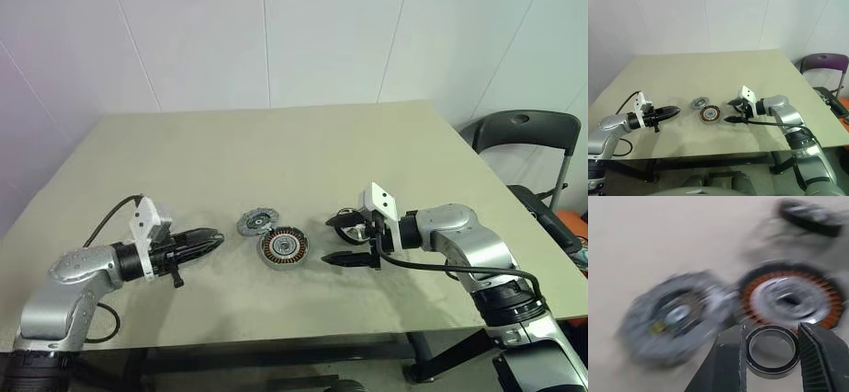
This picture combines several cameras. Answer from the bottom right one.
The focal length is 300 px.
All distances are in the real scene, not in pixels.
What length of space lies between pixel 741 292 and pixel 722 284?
19 mm

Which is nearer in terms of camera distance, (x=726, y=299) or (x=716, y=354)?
(x=716, y=354)

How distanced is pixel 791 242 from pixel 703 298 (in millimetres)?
144

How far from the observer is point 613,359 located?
0.219 metres

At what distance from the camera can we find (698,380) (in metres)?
0.071

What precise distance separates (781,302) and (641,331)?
0.359 ft

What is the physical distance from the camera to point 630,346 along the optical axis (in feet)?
0.738

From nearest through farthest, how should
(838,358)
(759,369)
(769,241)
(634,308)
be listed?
(838,358), (759,369), (634,308), (769,241)

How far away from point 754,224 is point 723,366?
308 millimetres

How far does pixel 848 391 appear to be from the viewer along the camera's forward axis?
6.1cm

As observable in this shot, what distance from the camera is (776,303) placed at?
22.9 cm

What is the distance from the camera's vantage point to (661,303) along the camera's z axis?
0.806 ft

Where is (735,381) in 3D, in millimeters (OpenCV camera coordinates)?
(4, 20, 66)

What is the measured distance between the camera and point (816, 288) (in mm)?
238

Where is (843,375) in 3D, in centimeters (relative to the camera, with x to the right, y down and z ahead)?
(2.9, 1.9, 6.5)

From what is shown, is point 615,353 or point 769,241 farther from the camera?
point 769,241

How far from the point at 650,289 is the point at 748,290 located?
0.085 m

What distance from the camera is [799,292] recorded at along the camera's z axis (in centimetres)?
23.7

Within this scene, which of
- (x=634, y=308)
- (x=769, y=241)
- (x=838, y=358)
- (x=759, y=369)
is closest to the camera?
(x=838, y=358)

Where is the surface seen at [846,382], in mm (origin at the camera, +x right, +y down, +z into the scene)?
(29, 20, 63)

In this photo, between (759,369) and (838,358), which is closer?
(838,358)

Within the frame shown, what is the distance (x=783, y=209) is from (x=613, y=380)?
9.64 inches

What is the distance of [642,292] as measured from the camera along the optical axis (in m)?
0.271
